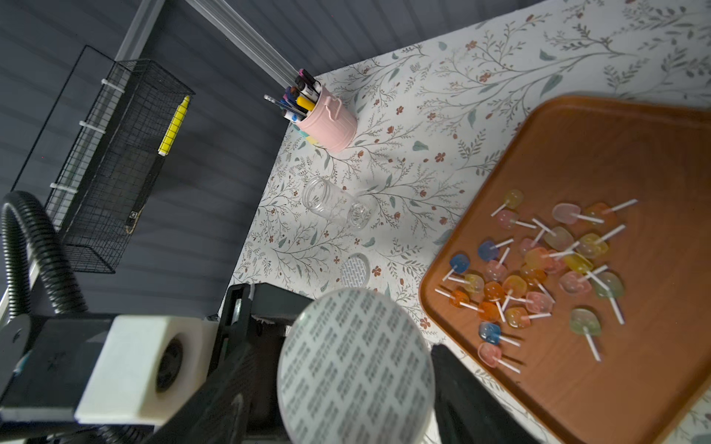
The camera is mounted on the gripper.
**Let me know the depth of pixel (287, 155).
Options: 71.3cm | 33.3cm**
71.3cm

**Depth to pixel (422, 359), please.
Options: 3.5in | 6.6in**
3.5in

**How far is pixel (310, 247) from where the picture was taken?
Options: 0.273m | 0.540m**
0.540m

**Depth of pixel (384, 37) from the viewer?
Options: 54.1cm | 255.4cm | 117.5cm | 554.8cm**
54.1cm

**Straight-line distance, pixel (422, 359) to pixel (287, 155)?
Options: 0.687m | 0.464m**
0.687m

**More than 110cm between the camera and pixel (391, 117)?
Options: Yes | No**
No

